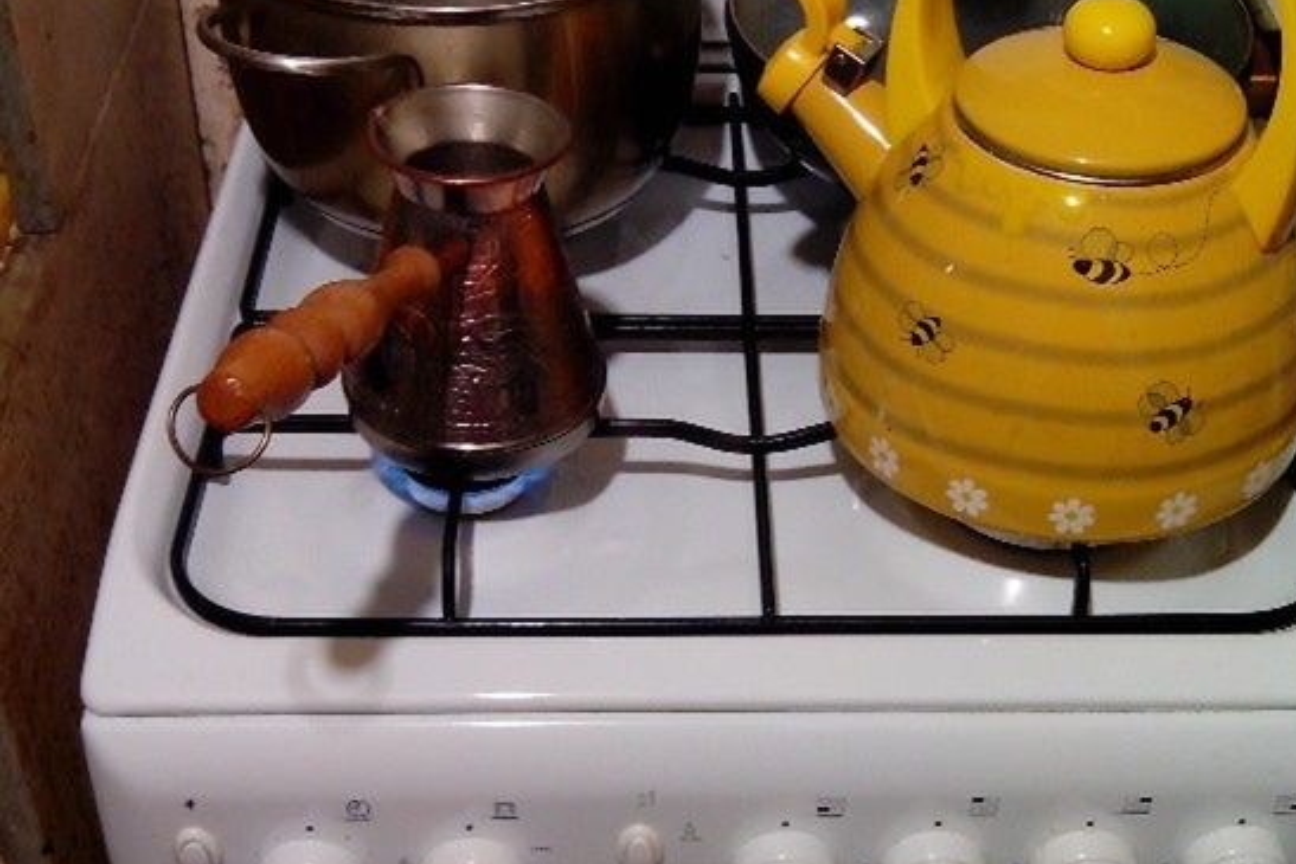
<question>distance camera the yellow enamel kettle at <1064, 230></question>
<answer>Somewhere near 940 millimeters.</answer>
